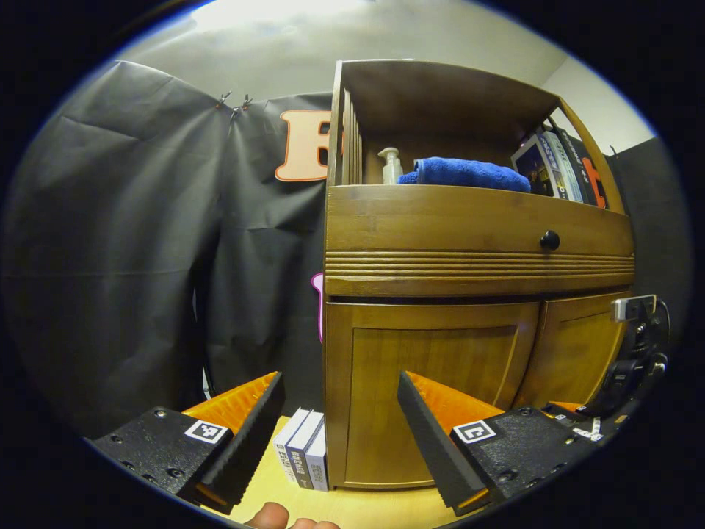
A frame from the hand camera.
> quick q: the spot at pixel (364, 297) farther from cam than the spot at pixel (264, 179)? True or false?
False
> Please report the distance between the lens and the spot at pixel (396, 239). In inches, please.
10.1 inches
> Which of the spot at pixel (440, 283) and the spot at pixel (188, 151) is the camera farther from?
The spot at pixel (188, 151)
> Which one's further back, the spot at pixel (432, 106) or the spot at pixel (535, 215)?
The spot at pixel (432, 106)
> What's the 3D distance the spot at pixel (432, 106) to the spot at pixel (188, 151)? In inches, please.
27.5 inches
